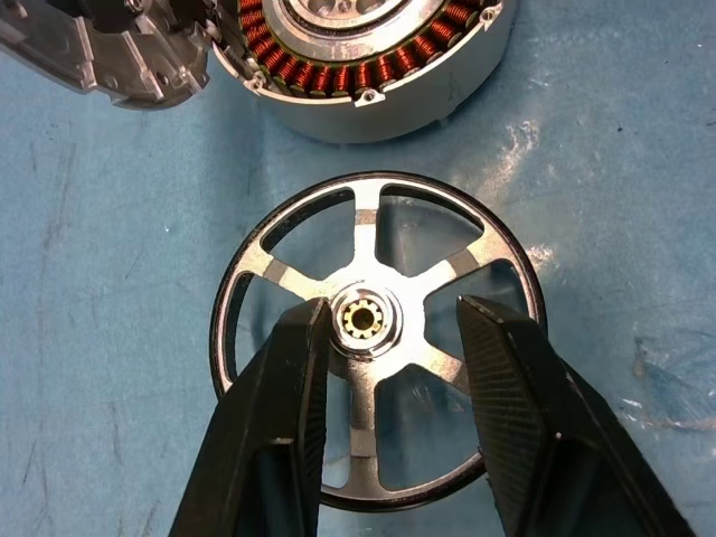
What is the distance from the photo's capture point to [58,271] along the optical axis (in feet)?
0.569

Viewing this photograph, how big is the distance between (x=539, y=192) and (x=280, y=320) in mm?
80

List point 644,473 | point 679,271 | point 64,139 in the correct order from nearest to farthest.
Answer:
point 644,473
point 679,271
point 64,139

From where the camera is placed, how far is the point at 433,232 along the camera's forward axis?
0.129 m

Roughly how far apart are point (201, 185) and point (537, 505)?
0.143 meters

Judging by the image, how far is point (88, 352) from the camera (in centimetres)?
16.3

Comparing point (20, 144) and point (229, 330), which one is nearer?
point (229, 330)

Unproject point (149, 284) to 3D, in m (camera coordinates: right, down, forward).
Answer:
(-0.076, 0.005, 0.160)

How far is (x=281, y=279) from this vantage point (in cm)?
13.3

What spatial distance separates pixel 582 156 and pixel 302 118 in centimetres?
7.9

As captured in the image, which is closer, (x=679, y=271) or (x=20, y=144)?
(x=679, y=271)

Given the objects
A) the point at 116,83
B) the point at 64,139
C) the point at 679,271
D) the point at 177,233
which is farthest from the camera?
the point at 64,139

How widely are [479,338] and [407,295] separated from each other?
0.026 meters

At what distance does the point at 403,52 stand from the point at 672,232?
8.5 cm

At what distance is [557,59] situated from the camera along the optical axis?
0.425ft

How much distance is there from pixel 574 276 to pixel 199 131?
0.453 feet

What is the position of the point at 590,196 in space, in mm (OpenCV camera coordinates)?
(63, -20, 120)

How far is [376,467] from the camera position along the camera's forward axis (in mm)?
116

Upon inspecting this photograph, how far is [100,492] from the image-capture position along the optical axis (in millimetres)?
153

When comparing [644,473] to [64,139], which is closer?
[644,473]

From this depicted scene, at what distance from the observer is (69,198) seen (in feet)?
0.586

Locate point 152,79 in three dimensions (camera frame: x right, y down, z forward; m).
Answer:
(-0.047, -0.043, 0.099)

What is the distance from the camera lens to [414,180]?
134 mm
